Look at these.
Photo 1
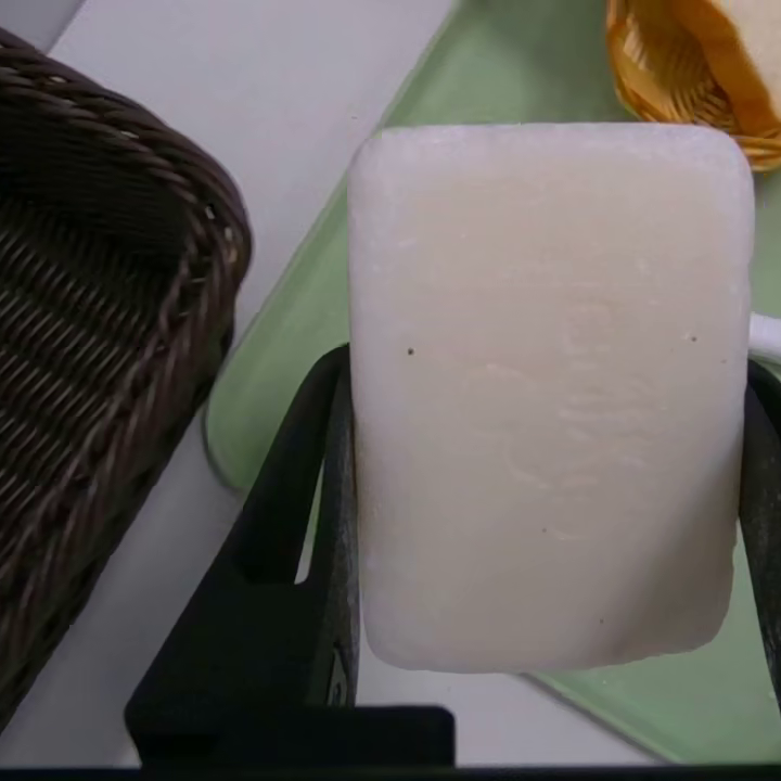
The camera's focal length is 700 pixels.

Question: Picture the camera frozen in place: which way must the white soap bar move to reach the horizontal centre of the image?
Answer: left

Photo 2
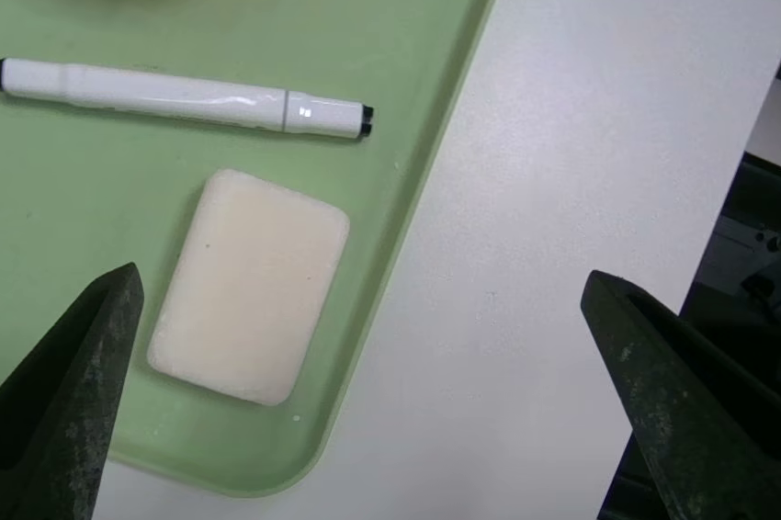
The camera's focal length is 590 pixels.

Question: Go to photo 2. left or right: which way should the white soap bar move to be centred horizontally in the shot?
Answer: right

